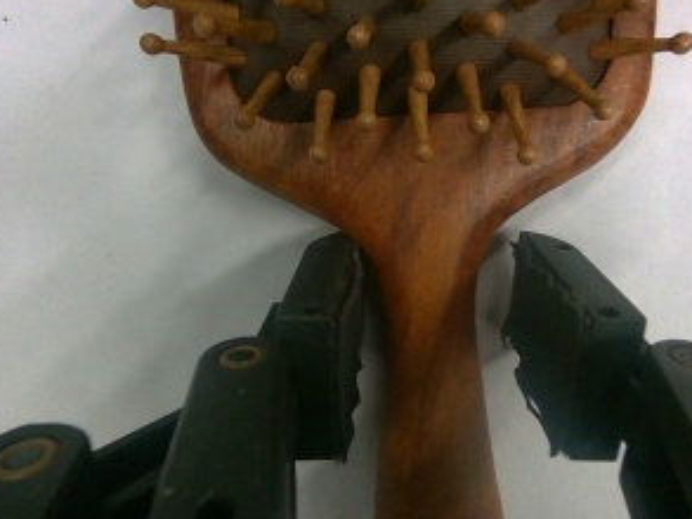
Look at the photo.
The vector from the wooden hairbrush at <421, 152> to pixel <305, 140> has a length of 2.1 centimetres.
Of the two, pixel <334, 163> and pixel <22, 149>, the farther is pixel <22, 149>.
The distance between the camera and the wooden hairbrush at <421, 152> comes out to 6.8 centimetres.
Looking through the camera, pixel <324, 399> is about 7.0 centimetres away.
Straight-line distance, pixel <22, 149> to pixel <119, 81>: 2.5 centimetres.
